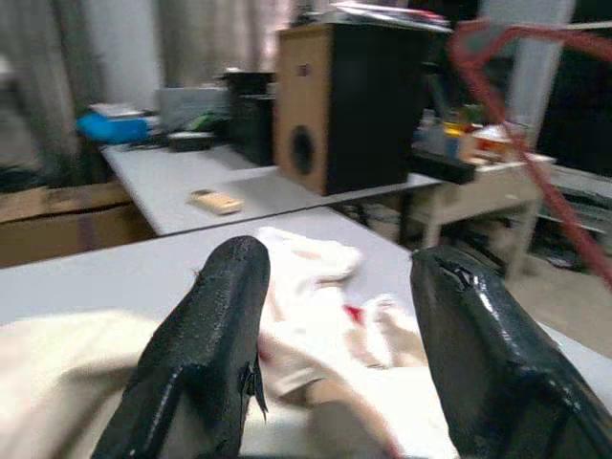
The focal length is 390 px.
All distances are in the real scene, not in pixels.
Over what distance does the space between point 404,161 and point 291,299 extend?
0.645 m

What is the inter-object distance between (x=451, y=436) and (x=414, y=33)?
91.6 cm

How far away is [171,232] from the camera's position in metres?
0.679

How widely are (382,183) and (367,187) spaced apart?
4.2cm

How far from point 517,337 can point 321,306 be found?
1.260 feet

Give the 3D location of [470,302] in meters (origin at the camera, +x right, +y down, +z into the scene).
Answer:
(0.029, 0.013, 0.070)

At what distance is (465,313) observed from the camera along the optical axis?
2.76 inches

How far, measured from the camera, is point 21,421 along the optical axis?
0.184 metres

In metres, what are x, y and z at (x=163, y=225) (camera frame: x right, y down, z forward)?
(-0.263, -0.009, 0.710)

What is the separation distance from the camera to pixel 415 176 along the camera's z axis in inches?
39.89

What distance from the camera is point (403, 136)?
2.986 ft

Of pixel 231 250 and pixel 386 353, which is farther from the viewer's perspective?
pixel 386 353

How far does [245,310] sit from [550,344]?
51 mm

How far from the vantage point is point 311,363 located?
0.848 feet

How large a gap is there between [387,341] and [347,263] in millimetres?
245

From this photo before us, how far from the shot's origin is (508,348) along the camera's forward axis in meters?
0.062

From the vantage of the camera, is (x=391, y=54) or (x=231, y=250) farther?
(x=391, y=54)

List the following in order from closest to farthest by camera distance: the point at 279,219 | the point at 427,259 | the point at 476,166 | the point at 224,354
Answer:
1. the point at 224,354
2. the point at 427,259
3. the point at 279,219
4. the point at 476,166

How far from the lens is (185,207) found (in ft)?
2.592

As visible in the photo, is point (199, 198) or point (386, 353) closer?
point (386, 353)

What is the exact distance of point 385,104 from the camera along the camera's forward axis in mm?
859

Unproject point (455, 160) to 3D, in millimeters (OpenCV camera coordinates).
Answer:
(381, -180, 1003)

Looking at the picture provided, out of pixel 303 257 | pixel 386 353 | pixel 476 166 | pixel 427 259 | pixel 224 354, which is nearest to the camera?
pixel 224 354
